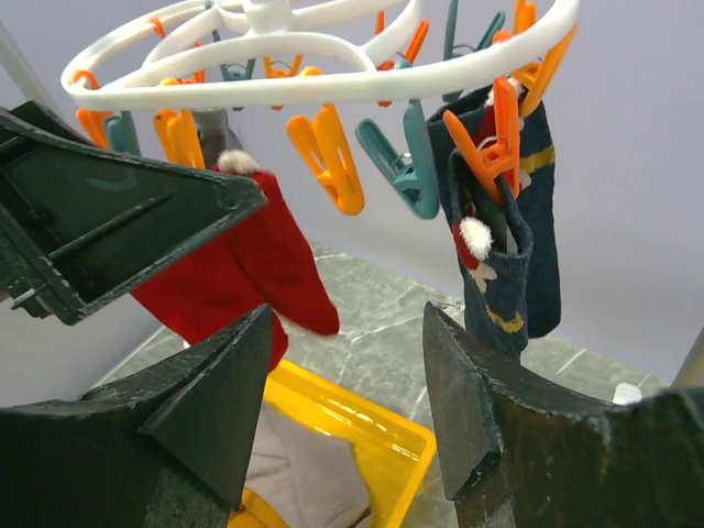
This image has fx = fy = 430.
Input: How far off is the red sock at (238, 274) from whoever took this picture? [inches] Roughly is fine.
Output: 11 inches
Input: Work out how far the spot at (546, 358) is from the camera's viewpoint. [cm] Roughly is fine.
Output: 62 centimetres
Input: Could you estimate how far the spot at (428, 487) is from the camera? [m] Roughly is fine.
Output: 0.52 metres
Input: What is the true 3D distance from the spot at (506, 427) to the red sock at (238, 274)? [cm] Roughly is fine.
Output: 24 centimetres
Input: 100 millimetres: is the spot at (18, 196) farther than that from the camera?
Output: yes
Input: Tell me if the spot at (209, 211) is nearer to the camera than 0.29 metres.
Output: yes
